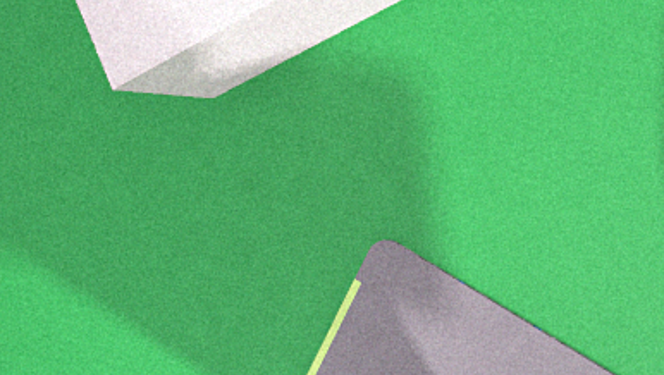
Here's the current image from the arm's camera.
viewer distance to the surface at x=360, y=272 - 4.7 inches
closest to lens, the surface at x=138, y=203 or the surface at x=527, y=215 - The surface at x=527, y=215
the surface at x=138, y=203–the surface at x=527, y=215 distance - 2.6 inches
